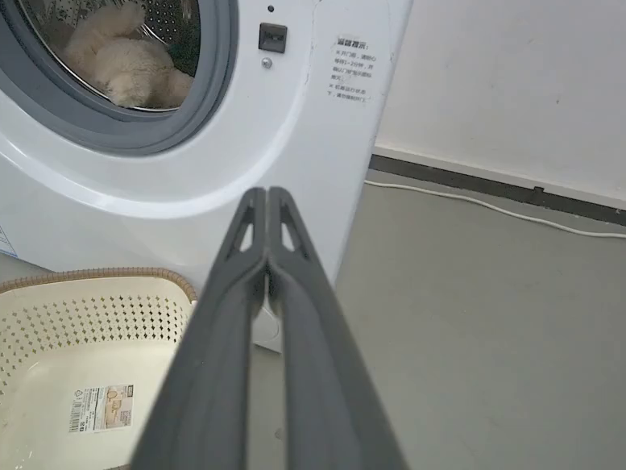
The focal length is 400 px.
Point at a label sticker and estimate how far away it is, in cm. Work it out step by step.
Pixel: (103, 404)
Endpoints: (71, 408), (131, 408)
Span in the image = 131 - 71 = 60 px
Actual span ≈ 8.8 cm
Distance from the camera = focal length * actual span / span in the image = 400 * 8.8 / 60 = 58.7 cm
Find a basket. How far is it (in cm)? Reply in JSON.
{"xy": [64, 338], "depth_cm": 61.7}
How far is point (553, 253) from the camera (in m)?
0.792
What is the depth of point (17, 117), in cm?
51.5
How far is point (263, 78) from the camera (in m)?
0.365
